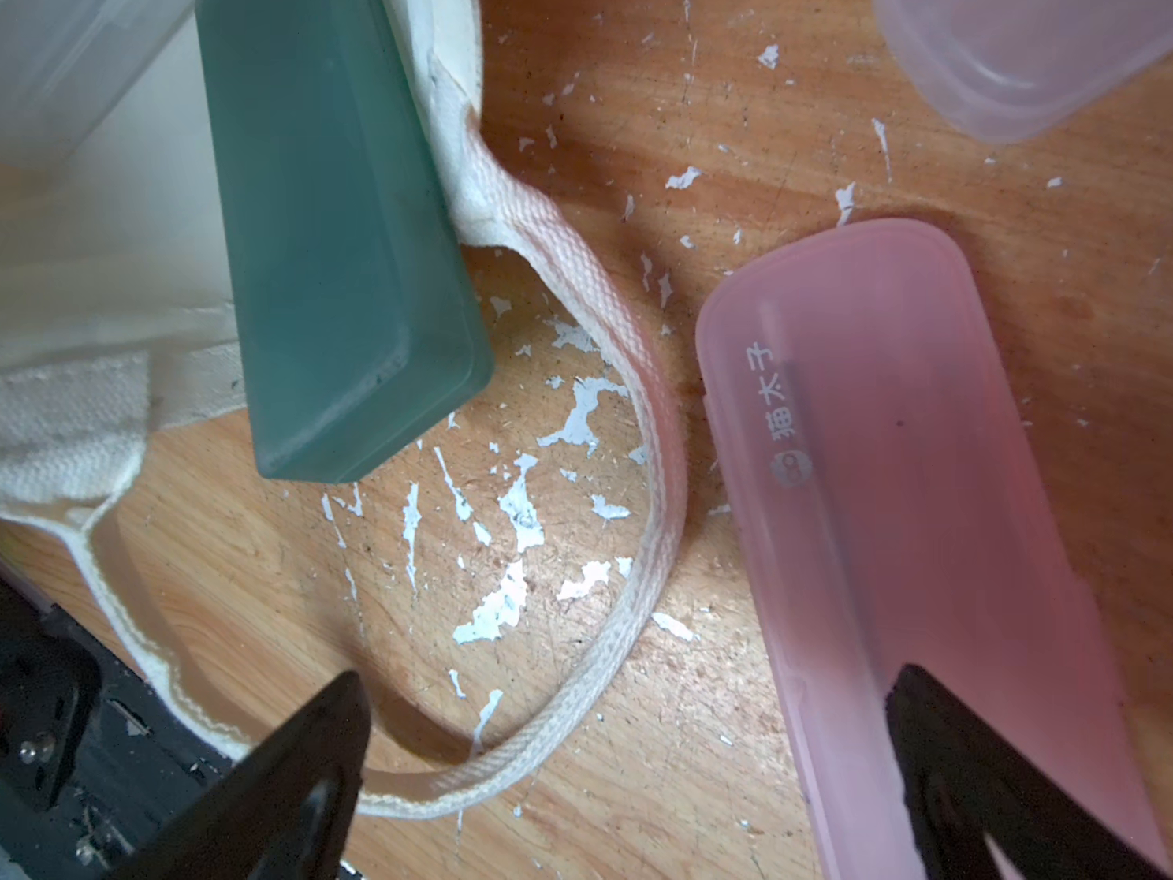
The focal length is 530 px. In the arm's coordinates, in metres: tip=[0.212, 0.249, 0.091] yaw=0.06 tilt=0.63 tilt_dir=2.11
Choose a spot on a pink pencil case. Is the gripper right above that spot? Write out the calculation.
Pink pencil case: at (916, 505)
Going straight down, the gripper lands at: (715, 588)
Error right in the picture ≈ 0.058 m
Error up in the picture ≈ 0.028 m
Picture right, in the arm's axes = (cos(yaw), sin(yaw)) = (cos(0.06), sin(0.06)) = (0.998, 0.060)
Picture up, in the arm's axes = (-sin(yaw), cos(yaw)) = (-0.060, 0.998)
Move = error right × picture right + error up × picture up = 0.058 × (0.998, 0.060) + 0.028 × (-0.060, 0.998) = (0.056, 0.031) m
Goal = tip + move = (0.212, 0.249) + (0.056, 0.031) = (0.268, 0.280) m
Length of the move = √(0.056² + 0.031²) = 0.064 m
Lined up (within 0.02 m)? 0.064 ≥ 0.02, so no
